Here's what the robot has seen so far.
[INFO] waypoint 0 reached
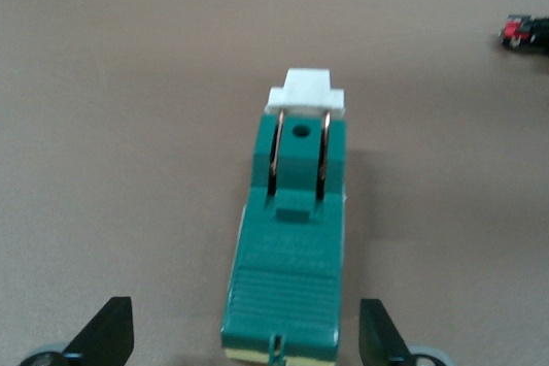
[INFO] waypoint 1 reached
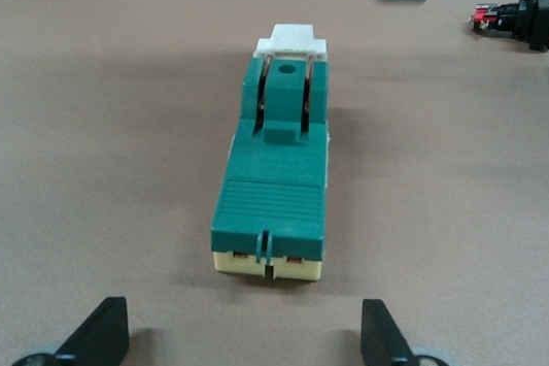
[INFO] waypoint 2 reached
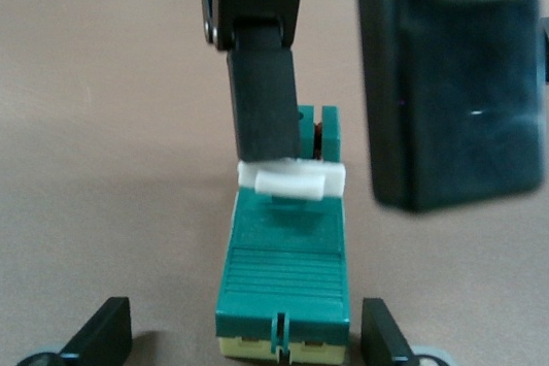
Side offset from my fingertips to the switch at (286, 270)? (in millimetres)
16 millimetres right
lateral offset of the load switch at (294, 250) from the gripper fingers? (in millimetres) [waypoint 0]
20 millimetres right
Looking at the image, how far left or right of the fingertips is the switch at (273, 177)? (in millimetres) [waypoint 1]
11 millimetres right
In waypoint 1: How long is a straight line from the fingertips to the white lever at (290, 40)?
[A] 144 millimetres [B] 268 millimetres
A
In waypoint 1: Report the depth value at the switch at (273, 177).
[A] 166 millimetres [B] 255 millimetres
A
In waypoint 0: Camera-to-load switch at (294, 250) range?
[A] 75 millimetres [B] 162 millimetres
B
